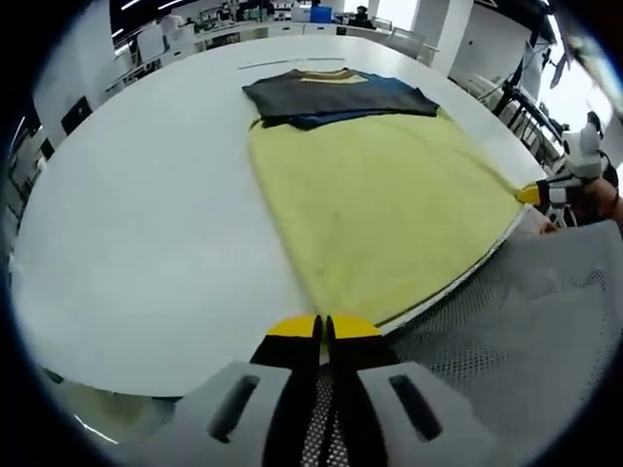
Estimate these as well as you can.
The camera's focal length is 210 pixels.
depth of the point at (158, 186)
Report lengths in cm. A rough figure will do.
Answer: approx. 17 cm
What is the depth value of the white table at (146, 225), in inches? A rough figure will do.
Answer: approx. 6 in
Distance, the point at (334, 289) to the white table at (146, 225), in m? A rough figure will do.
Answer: approx. 0.19 m
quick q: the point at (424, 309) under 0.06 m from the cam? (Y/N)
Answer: N
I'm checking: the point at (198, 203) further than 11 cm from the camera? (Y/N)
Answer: Y
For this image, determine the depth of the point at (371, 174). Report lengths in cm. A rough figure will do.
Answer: approx. 18 cm
